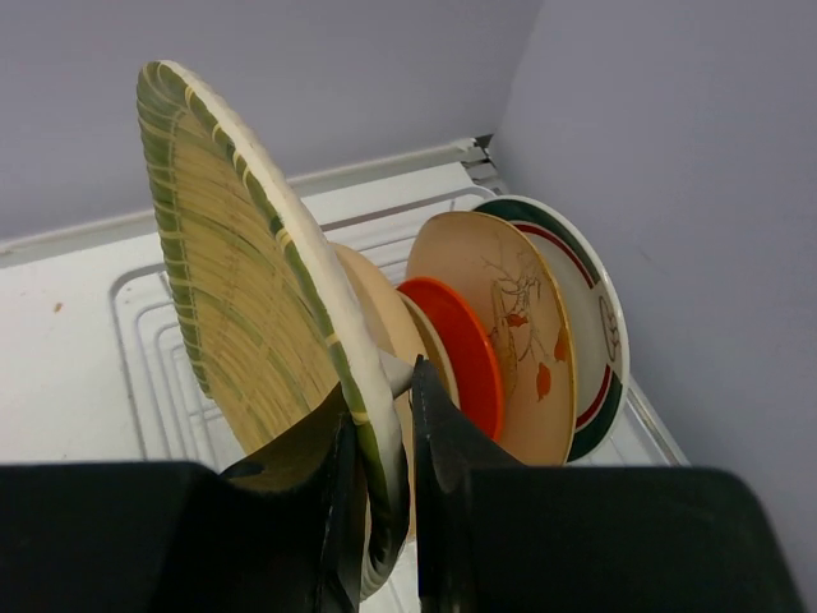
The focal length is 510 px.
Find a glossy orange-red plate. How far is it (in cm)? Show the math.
Location: (469, 350)
Edge pixels: (424, 277), (501, 424)
Apparent size = √((501 - 424)² + (424 - 277)²) = 166 px
Real size ≈ 11.5 cm
Depth = focal length · real size / apparent size = 510 · 11.5 / 166 = 35.3 cm
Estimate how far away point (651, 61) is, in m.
0.407
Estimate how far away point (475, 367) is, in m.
0.330
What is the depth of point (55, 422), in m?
0.392
